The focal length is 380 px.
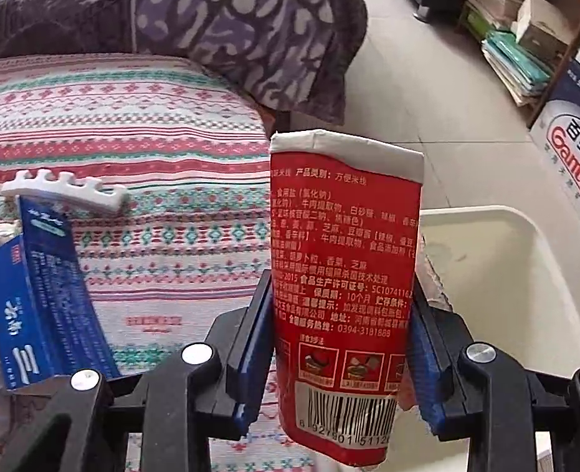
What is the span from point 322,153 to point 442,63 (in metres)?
1.034

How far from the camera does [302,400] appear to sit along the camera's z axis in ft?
0.335

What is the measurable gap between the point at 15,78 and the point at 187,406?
0.516 metres

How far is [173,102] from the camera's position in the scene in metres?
0.378

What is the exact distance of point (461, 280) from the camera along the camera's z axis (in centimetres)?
40.3

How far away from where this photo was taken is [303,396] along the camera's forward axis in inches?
4.00

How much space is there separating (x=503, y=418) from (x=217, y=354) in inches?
2.38

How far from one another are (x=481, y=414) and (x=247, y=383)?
4.8 cm

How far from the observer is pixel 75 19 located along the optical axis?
40.9 cm

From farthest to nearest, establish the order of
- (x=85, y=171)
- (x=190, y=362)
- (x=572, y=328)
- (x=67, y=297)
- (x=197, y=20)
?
(x=197, y=20), (x=85, y=171), (x=572, y=328), (x=67, y=297), (x=190, y=362)

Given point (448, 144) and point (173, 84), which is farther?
point (448, 144)

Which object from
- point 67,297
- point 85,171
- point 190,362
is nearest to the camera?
point 190,362

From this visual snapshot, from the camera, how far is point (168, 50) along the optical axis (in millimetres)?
458

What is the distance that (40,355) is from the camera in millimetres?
184

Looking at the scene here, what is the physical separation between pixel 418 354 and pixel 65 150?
35.6cm

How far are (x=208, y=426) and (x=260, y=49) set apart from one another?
47.7cm

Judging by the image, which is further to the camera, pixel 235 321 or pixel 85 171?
pixel 85 171

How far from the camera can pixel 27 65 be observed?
1.303ft

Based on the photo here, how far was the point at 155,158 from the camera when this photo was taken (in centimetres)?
32.3

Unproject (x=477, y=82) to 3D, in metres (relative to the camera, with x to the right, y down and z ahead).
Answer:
(0.503, -0.408, 0.887)

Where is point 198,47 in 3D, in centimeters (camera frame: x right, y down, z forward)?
(-12.9, -24.7, 46.1)

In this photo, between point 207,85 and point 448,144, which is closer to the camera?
point 207,85

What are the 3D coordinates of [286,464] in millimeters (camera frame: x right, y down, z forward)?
(-6, 140, 205)
